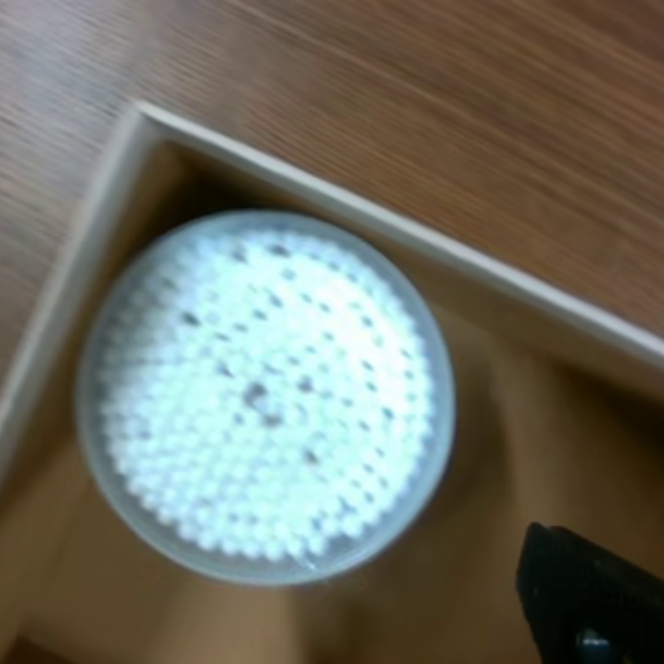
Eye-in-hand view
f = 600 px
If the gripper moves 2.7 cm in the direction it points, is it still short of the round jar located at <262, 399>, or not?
Yes.

